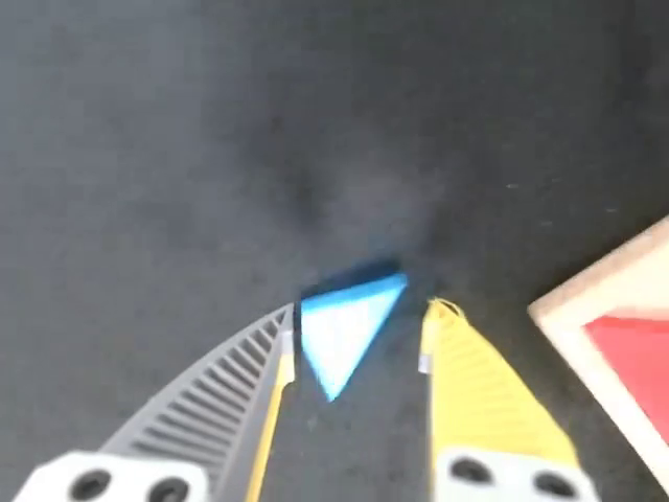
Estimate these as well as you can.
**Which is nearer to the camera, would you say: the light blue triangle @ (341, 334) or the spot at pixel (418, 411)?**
The light blue triangle @ (341, 334), it seems.

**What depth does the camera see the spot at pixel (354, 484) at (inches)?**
7.2 inches from the camera.

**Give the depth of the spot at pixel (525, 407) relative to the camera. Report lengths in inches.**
3.6 inches, roughly.

